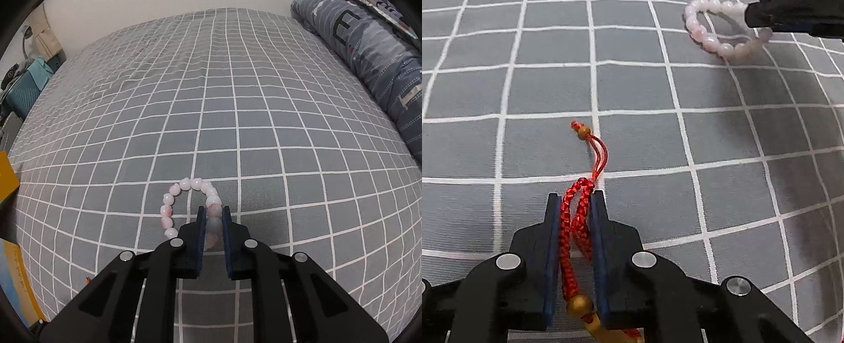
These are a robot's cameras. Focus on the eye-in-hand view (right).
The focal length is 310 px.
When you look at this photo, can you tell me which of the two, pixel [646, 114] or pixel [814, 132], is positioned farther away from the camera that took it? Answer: Pixel [814, 132]
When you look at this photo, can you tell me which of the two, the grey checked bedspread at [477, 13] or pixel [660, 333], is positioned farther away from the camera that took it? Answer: The grey checked bedspread at [477, 13]
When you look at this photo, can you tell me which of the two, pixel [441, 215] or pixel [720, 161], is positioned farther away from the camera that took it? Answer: Pixel [720, 161]
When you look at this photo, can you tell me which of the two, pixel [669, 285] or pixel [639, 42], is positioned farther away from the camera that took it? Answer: Pixel [639, 42]
